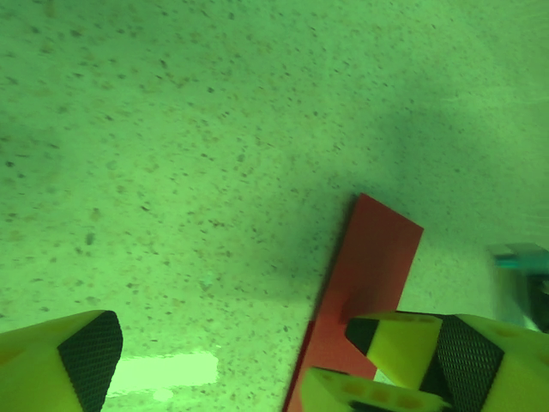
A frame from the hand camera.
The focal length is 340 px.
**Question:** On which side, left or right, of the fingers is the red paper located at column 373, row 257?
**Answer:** right

